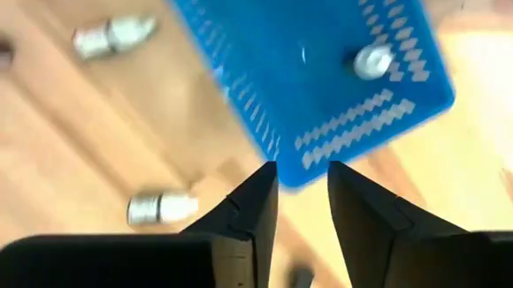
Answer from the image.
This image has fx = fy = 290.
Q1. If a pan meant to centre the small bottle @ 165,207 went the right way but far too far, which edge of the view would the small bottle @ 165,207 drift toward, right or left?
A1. Right.

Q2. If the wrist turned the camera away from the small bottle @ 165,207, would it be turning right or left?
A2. Right.

